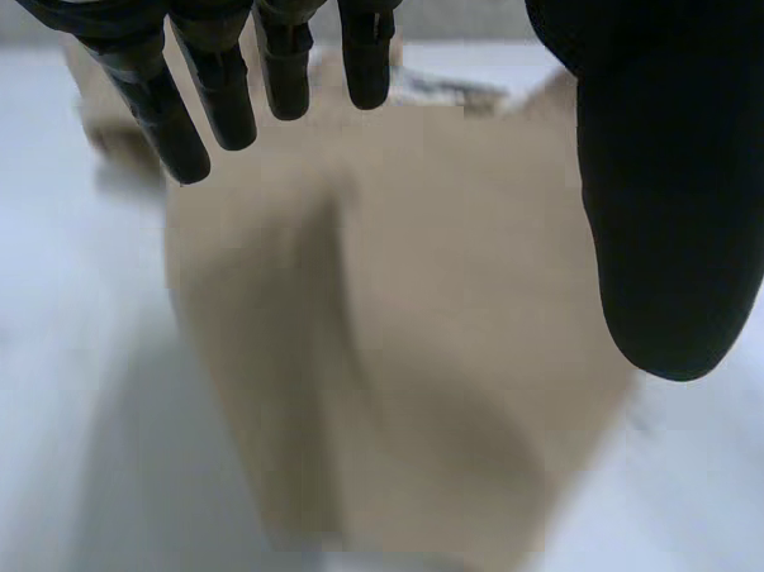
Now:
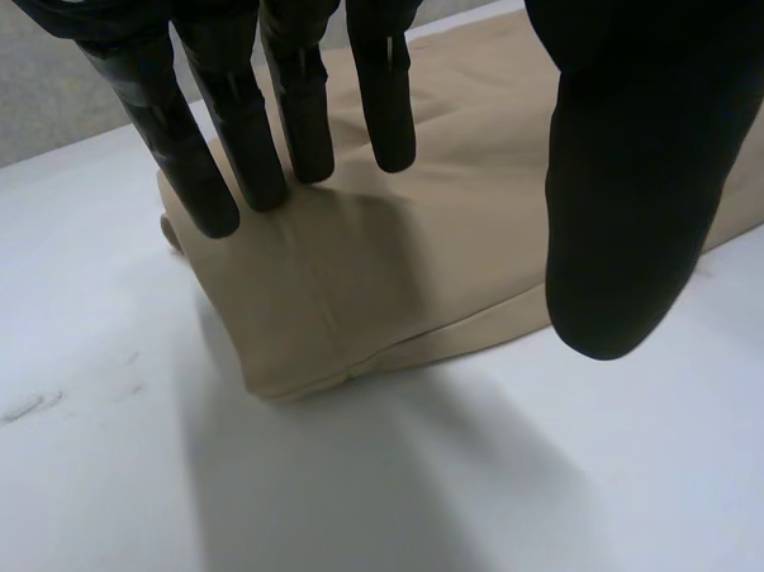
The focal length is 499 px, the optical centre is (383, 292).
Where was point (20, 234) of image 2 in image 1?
[37, 146]
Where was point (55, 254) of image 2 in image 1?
[62, 181]
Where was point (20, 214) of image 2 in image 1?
[45, 123]
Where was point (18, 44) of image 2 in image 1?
out of view
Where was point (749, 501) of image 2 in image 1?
out of view
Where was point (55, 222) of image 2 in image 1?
[74, 144]
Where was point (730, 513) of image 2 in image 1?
out of view
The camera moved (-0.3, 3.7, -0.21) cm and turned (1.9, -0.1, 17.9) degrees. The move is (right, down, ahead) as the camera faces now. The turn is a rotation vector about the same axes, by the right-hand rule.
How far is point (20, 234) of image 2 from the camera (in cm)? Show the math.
In image 1: (37, 146)
Lens distortion: small
Without the rotation = (37, 146) rotated by (-1.9, 0.1, -17.9) degrees = (15, 276)
Disparity in y = 276 - 234 = 42 px
Pixels from centre = 276 - 292 = -16 px
Depth = (focal length * move down - pixels from centre * move ahead) / disparity = (499 * 3.7 - (-16) * (-0.21)) / 42 = (1846.3 - 3.36) / 42 = 1842.94 / 42 = 43.9 cm
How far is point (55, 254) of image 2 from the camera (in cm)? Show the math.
In image 1: (62, 181)
Lens distortion: small
Without the rotation = (62, 181) rotated by (-1.9, 0.1, -17.9) degrees = (48, 301)
Disparity in y = 301 - 254 = 47 px
Pixels from centre = 301 - 292 = 9 px
Depth = (focal length * move down - pixels from centre * move ahead) / disparity = (499 * 3.7 - 9 * (-0.21)) / 47 = (1846.3 - (-1.89)) / 47 = 1848.19 / 47 = 39.3 cm
